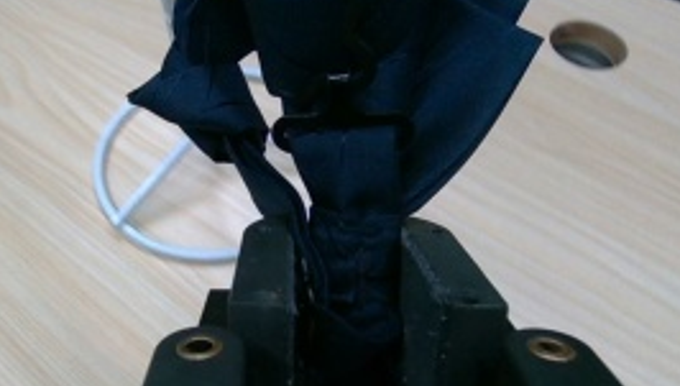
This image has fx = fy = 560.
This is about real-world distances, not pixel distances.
What's the spatial distance between the point at (619, 318) and the point at (543, 359)? approximately 22.9 cm
The point at (671, 282) — depth? approximately 28.3 cm
Estimate the camera's range to the point at (277, 354). approximately 7.3 cm
The point at (619, 318) is how far from the camera? approximately 26.9 cm
